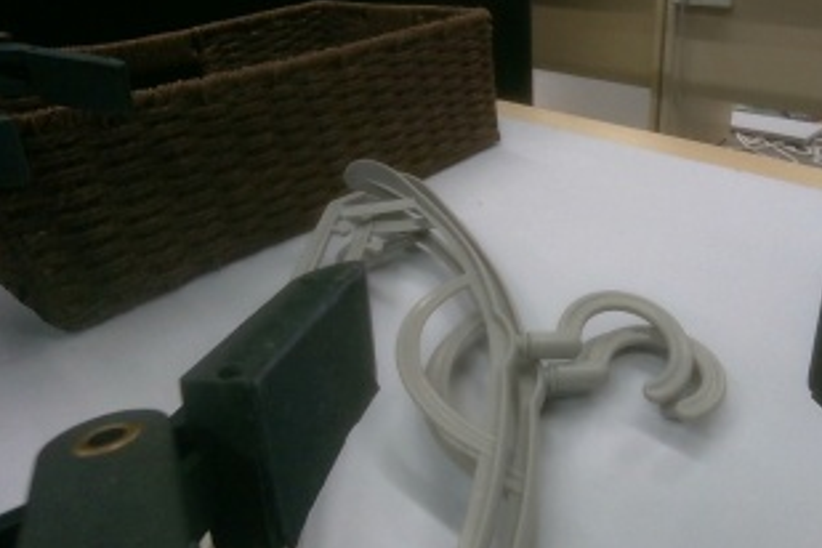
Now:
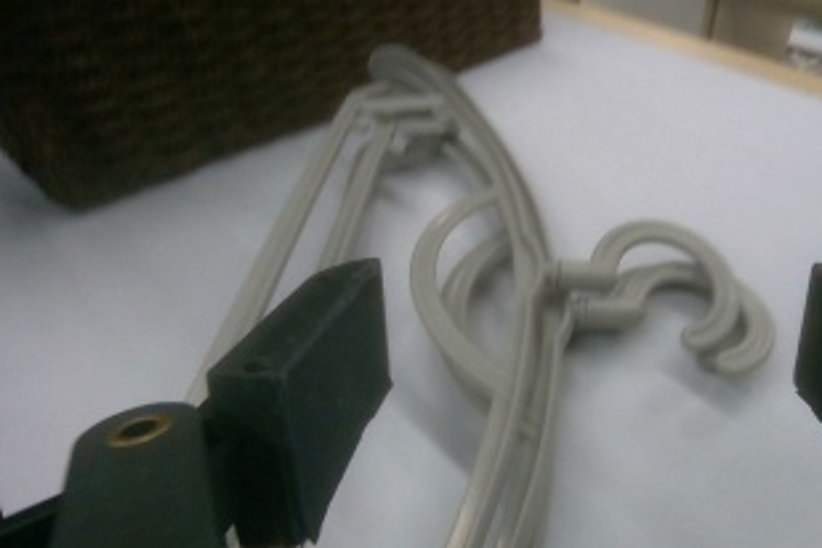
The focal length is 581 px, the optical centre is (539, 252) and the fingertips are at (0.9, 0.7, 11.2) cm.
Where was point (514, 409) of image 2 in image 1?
[498, 466]
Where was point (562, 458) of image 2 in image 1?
[545, 512]
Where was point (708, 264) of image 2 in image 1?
[663, 326]
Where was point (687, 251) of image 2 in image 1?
[643, 316]
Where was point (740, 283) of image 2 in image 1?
[693, 340]
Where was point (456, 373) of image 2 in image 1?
[442, 440]
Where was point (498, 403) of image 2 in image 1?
[483, 460]
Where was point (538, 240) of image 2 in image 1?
[508, 317]
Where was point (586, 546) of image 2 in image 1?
out of view
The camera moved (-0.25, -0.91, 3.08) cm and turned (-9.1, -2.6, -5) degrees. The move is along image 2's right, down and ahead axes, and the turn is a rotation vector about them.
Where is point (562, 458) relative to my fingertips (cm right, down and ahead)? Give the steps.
In image 1: (545, 512)
Lens distortion: small
With the camera's turn undone = (545, 512) rotated by (9.1, 2.6, 5) degrees = (553, 409)
Shift in y = 409 − 458 = -49 px
Pixels from centre = 409 − 252 = 157 px
Depth = (focal length × move down − pixels from centre × move ahead) ÷ shift = (581 × (-0.91) − 157 × 3.08) ÷ (-49) = (-528.71 − 483.56) ÷ (-49) = -1012.27 ÷ (-49) = 20.7 cm
Right of the camera = (x − centre x) × depth ÷ focal length = (562 − 539) × 20.7 ÷ 581 = 0.8 cm
Down from the camera = (y − centre y) × depth ÷ focal length = (458 − 252) × 20.7 ÷ 581 = 7.3 cm
From the fingertips = (right, down, depth) − fingertips = (0.8, 7.3, 20.7) − (0.9, 0.7, 11.2) = (-0.1, 6.6, 9.5) cm
Between the fingers? no
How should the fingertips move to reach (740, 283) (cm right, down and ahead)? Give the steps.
In image 1: (693, 340)
Lens distortion: small
With the camera's turn undone = (693, 340) rotated by (9.1, 2.6, 5) degrees = (715, 262)
Shift in x = 715 − 740 = -25 px
Pixels from centre = 715 − 539 = 176 px
Depth = (focal length × move right − pixels from centre × move ahead) ÷ shift = (581 × (-0.25) − 176 × 3.08) ÷ (-25) = (-145.25 − 542.08) ÷ (-25) = -687.33 ÷ (-25) = 27.5 cm
Right of the camera = (x − centre x) × depth ÷ focal length = (740 − 539) × 27.5 ÷ 581 = 9.5 cm
Down from the camera = (y − centre y) × depth ÷ focal length = (283 − 252) × 27.5 ÷ 581 = 1.5 cm
From the fingertips = (right, down, depth) − fingertips = (9.5, 1.5, 27.5) − (0.9, 0.7, 11.2) = (8.6, 0.8, 16.3) cm
Between the fingers? no
